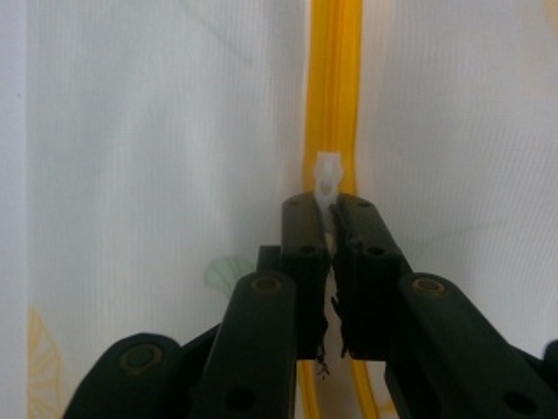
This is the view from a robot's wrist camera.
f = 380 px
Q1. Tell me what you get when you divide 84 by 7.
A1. It's 12.

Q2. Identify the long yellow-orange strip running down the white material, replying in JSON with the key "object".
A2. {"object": "zipper"}

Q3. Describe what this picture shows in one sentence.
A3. A black robotic gripper holds the white pull tab of a yellow-orange zipper on white, lightly patterned material.

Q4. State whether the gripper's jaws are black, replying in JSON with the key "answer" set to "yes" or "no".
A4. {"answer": "yes"}

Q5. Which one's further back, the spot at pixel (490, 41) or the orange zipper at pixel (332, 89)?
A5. The spot at pixel (490, 41)

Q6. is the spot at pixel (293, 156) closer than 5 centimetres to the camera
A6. Nope

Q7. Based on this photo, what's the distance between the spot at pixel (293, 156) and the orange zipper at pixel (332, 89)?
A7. 2.3 centimetres

